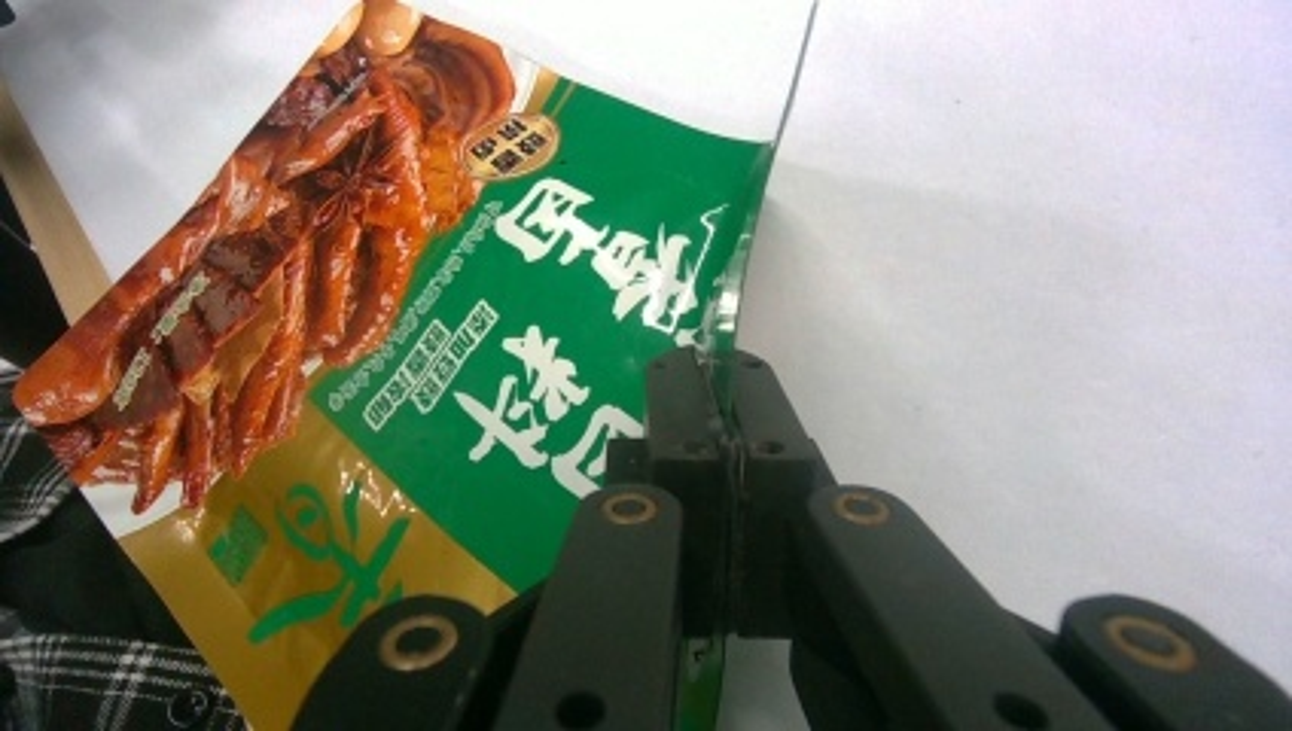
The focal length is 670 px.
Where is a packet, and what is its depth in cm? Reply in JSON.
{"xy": [342, 382], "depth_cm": 15.3}
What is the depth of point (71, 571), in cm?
23.4
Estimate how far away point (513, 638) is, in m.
0.06
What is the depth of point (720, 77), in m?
0.17
